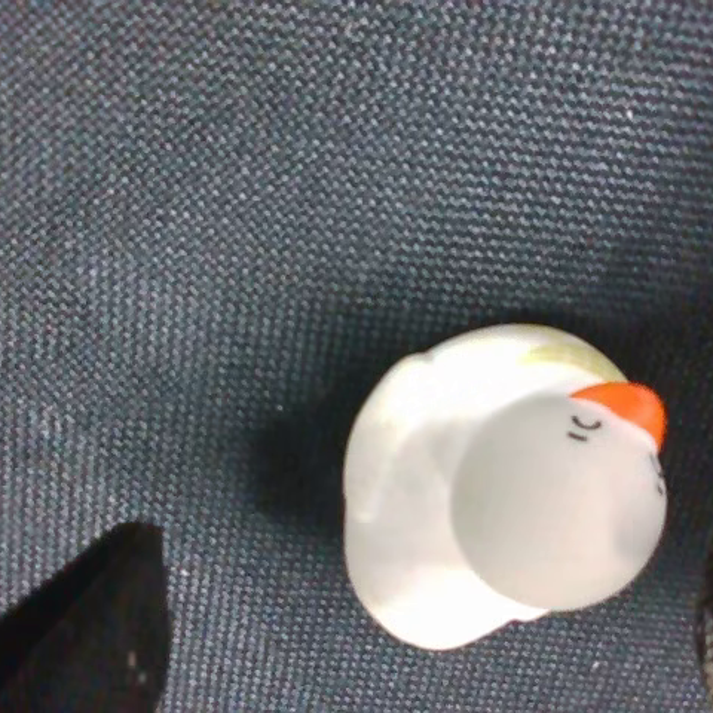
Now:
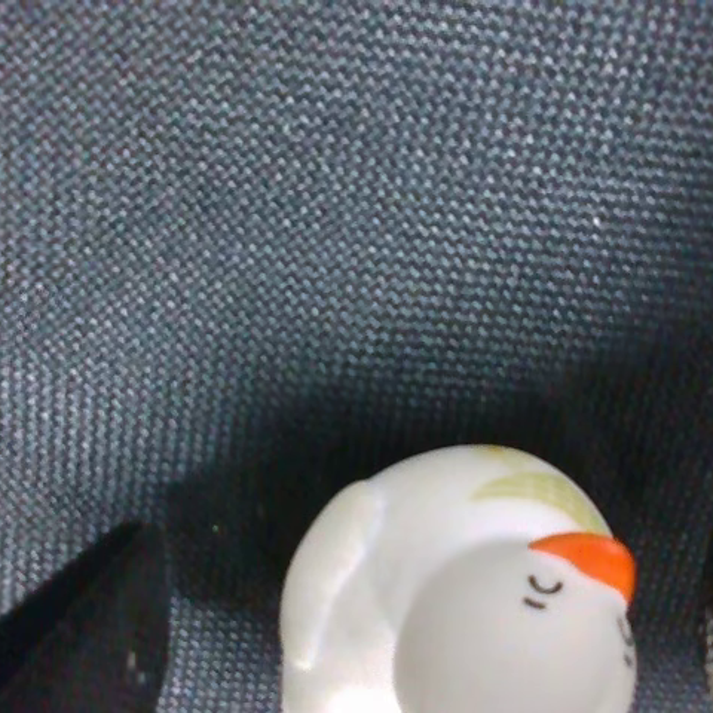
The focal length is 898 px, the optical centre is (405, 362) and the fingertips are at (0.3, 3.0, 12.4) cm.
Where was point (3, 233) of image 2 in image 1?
[94, 130]
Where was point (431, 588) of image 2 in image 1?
[483, 436]
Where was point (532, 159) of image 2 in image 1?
[571, 56]
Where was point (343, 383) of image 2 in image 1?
[396, 270]
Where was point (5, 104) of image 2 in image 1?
[98, 9]
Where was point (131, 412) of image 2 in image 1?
[206, 297]
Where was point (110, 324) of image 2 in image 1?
[188, 215]
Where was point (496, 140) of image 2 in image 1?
[539, 38]
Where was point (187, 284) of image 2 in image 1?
[258, 177]
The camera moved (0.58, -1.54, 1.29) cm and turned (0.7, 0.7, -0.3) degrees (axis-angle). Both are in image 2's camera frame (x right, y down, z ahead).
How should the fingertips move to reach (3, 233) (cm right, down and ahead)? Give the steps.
Same point in image 1: (94, 130)
Lens distortion: small
Without the rotation = (94, 130) rotated by (-0.7, -0.7, 0.3) degrees = (84, 139)
Disparity in y = 139 - 233 = -94 px
Pixels from centre = 139 - 362 = -223 px
Depth = (focal length * move down - pixels from centre * move ahead) / disparity = (898 * (-1.54) - (-223) * 1.29) / (-94) = (-1382.92 - (-287.67)) / (-94) = -1095.25 / (-94) = 11.7 cm
Right of the camera = (x - centre x) * depth / focal length = (3 - 405) * 11.7 / 898 = -5.2 cm
Down from the camera = (y - centre y) * depth / focal length = (233 - 362) * 11.7 / 898 = -1.7 cm
From the fingertips = (right, down, depth) - fingertips = (-5.2, -1.7, 11.7) - (0.3, 3.0, 12.4) = (-5.5, -4.7, -0.7) cm
Is that point where the fingertips would close? no
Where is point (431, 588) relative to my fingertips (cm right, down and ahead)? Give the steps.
Same point in image 1: (483, 436)
Lens distortion: small
Without the rotation = (483, 436) rotated by (-0.7, -0.7, 0.3) degrees = (472, 447)
Disparity in y = 447 - 588 = -141 px
Pixels from centre = 447 - 362 = 85 px
Depth = (focal length * move down - pixels from centre * move ahead) / disparity = (898 * (-1.54) - 85 * 1.29) / (-141) = (-1382.92 - 109.65) / (-141) = -1492.57 / (-141) = 10.6 cm
Right of the camera = (x - centre x) * depth / focal length = (431 - 405) * 10.6 / 898 = 0.3 cm
Down from the camera = (y - centre y) * depth / focal length = (588 - 362) * 10.6 / 898 = 2.7 cm
From the fingertips = (right, down, depth) - fingertips = (0.3, 2.7, 10.6) - (0.3, 3.0, 12.4) = (0.0, -0.3, -1.8) cm
Is that point where the fingertips would close? maybe
